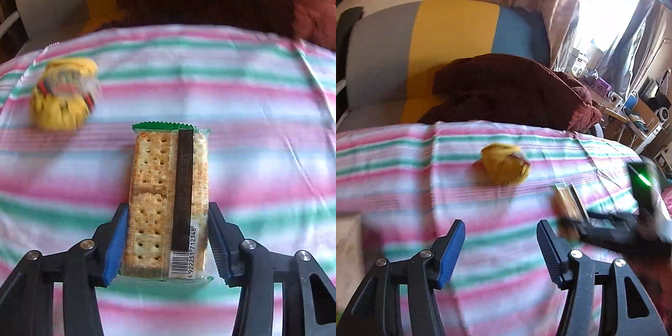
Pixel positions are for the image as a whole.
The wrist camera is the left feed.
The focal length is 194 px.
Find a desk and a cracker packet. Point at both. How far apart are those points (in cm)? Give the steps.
Desk: at (309, 156), depth: about 13.3 cm
Cracker packet: at (168, 203), depth: about 11.0 cm
Gap in the image plane: about 12.4 cm
Depth gap = 13.3 - 11.0 = 2.3 cm
Distance = sqrt(gap in the image plane^2 + depth gap^2) = sqrt(12.4^2 + 2.3^2) = 12.6 cm
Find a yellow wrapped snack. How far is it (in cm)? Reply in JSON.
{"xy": [63, 95], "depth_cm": 11.7}
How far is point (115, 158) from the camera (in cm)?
14.4
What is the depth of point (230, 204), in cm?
12.6
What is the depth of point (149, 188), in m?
0.115
